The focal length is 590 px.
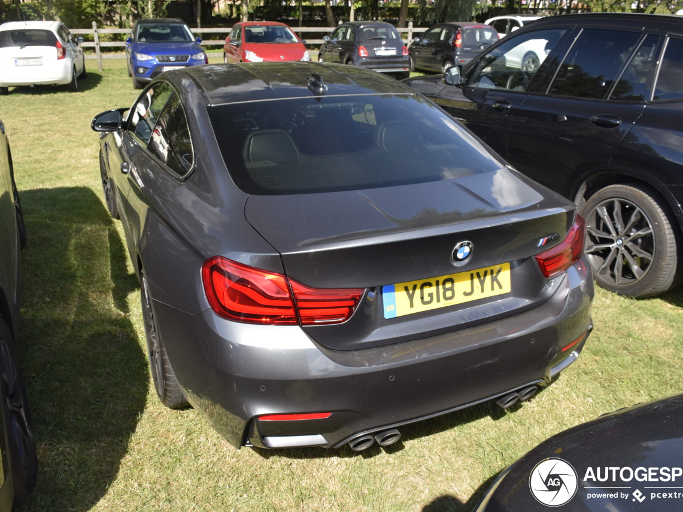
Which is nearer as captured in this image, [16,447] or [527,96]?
[16,447]

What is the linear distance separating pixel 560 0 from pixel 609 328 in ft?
131

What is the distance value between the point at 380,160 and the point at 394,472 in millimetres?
1369

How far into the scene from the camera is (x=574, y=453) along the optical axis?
1.79m

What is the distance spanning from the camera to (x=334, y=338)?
81.0 inches

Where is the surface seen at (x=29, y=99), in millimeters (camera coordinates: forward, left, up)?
(12691, 6728, 3371)

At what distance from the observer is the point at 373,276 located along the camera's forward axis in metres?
2.03

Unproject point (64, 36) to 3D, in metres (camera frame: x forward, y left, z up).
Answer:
(14.60, 6.86, 5.44)

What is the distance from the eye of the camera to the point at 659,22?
404cm

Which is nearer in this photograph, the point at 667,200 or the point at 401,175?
the point at 401,175

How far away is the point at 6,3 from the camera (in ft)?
92.9

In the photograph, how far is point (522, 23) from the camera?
1739cm

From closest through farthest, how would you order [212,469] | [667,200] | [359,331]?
[359,331] < [212,469] < [667,200]

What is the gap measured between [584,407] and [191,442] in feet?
6.34

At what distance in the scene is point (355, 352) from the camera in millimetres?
2095

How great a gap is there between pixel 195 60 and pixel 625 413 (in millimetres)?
13575

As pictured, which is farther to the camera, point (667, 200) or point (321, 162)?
point (667, 200)

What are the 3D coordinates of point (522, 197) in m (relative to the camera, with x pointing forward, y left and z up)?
(2.46, -0.75, 0.24)

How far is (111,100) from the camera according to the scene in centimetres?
1274

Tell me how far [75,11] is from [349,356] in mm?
31289

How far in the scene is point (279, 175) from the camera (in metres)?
2.48

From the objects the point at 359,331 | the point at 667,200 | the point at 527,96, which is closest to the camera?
the point at 359,331

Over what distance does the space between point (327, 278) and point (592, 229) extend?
2888mm
